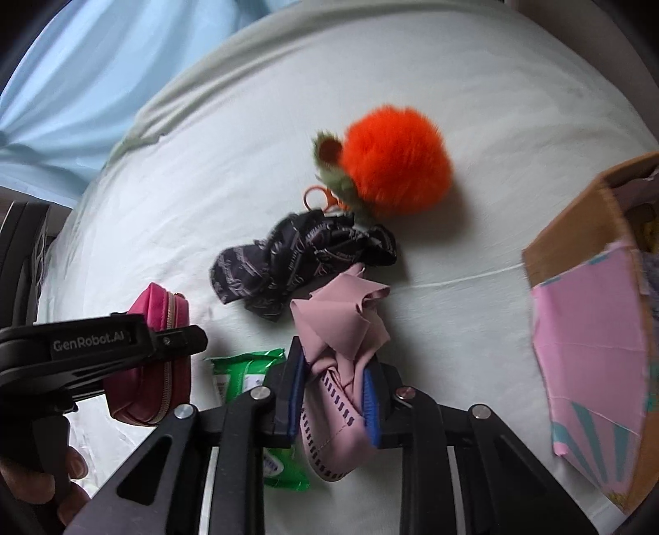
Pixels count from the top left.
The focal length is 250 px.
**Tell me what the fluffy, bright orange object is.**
It is a round pom-pom, with a ring attached.

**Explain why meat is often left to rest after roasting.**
Resting lets the juices redistribute so the meat stays moist when it is cut.

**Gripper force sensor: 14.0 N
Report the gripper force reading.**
The gripper force reading is 14.0 N.

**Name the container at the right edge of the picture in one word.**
Box

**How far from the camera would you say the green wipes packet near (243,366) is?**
14.0 centimetres

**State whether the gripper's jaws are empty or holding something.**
The jaws are holding a pink fabric item.

